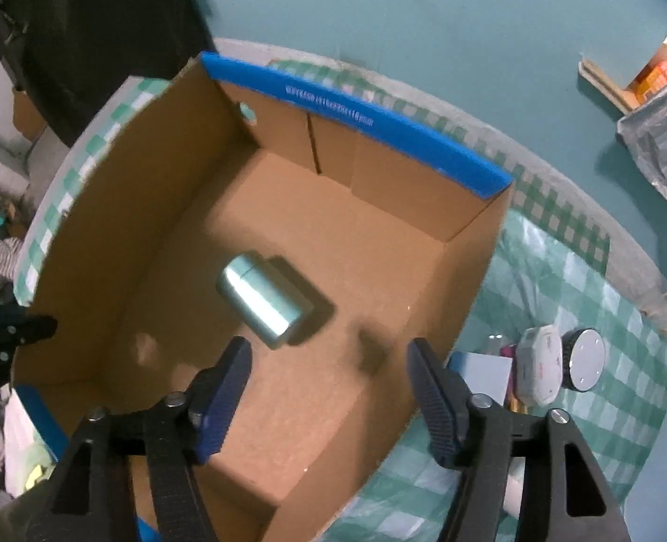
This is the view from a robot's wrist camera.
The z-distance from the camera to the spot at x=553, y=331 is 19 centimeters.
A straight line from the spot at x=553, y=331 to the spot at x=432, y=219 would be 14 centimeters long.
Of the spot at x=395, y=67 and the spot at x=432, y=219, the one nearer the lens is the spot at x=432, y=219.
